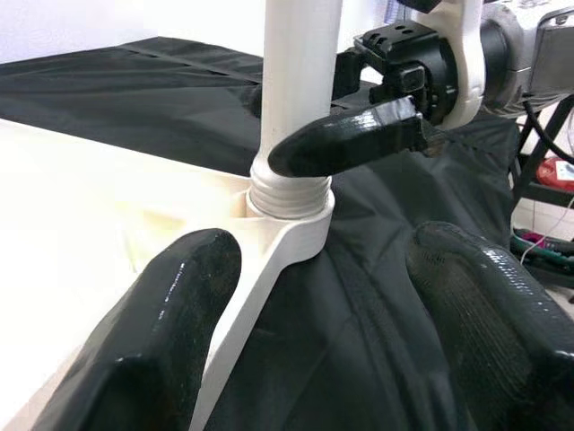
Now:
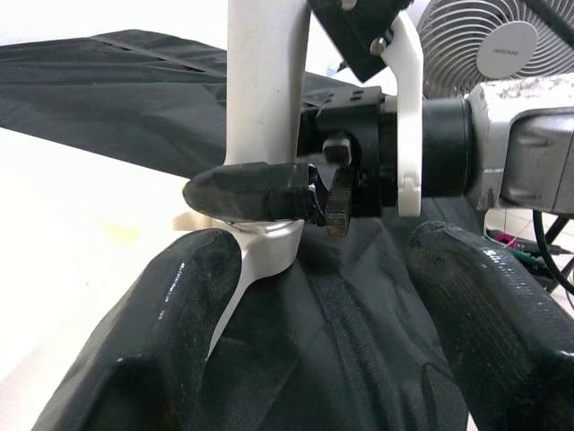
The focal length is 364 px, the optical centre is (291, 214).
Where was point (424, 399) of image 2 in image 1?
[452, 390]
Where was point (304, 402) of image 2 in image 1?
[333, 391]
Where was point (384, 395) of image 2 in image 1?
[411, 386]
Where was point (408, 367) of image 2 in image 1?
[435, 359]
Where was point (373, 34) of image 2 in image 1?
moved
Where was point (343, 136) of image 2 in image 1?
moved
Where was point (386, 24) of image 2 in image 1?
moved
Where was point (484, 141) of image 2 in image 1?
moved
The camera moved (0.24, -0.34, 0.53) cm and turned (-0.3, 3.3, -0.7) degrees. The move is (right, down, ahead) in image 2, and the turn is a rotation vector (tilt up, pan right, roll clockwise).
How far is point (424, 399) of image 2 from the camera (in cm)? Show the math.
Same point in image 1: (452, 390)
Lens distortion: small
With the camera's turn undone = (452, 390) rotated by (0.3, -3.3, 0.7) degrees = (425, 385)
Disparity in y = 385 - 399 = -14 px
Pixels from centre = 385 - 214 = 171 px
Depth = (focal length · move down - pixels from centre · move ahead) / disparity = (364 · (-0.34) - 171 · 0.53) / (-14) = (-123.76 - 90.63) / (-14) = -214.39 / (-14) = 15.3 cm
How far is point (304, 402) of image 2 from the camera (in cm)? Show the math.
Same point in image 1: (333, 391)
Lens distortion: small
With the camera's turn undone = (333, 391) rotated by (0.3, -3.3, 0.7) degrees = (310, 388)
Disparity in y = 388 - 402 = -14 px
Pixels from centre = 388 - 214 = 174 px
Depth = (focal length · move down - pixels from centre · move ahead) / disparity = (364 · (-0.34) - 174 · 0.53) / (-14) = (-123.76 - 92.22) / (-14) = -215.98 / (-14) = 15.4 cm
